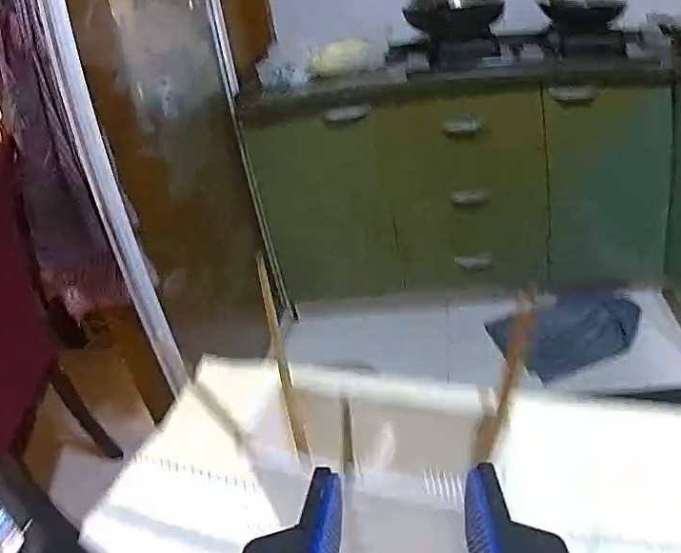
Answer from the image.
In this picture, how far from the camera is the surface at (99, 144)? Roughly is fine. Estimated at 1.03 m.
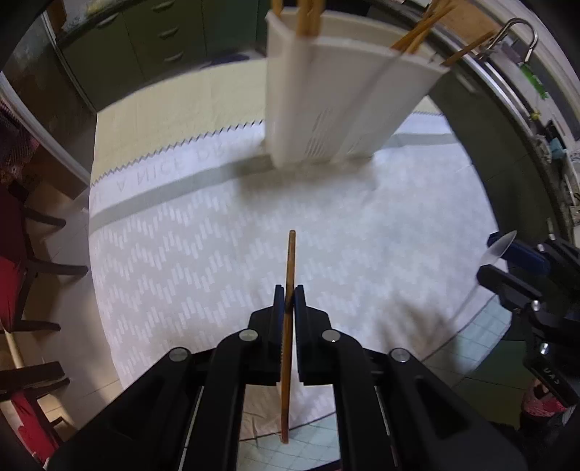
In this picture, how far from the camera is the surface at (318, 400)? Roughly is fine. Estimated at 0.18 m.
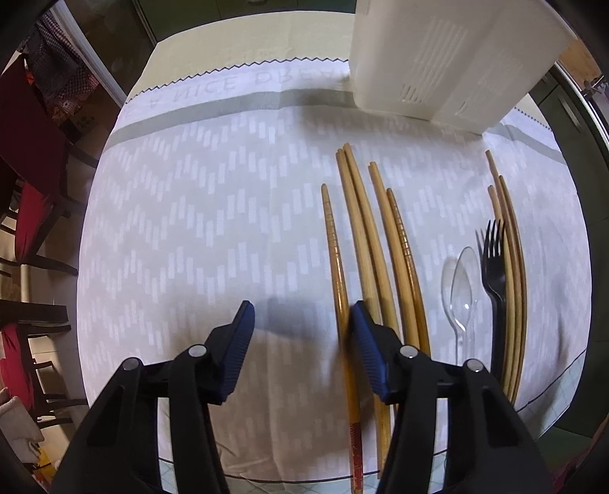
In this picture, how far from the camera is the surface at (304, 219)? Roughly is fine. Estimated at 0.14 m.
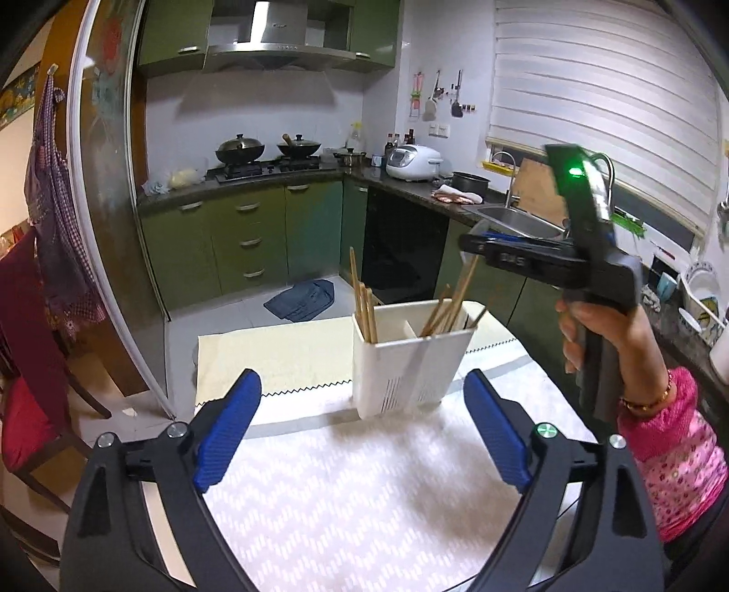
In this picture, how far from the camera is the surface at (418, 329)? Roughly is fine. Estimated at 0.36 m.
